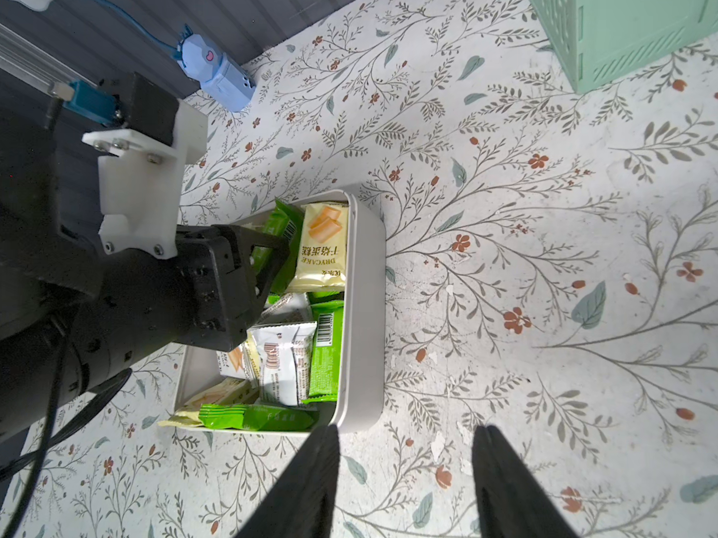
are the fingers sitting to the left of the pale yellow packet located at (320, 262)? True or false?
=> false
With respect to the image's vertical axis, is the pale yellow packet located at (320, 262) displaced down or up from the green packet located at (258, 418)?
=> up
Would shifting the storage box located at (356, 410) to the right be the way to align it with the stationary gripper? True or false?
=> true
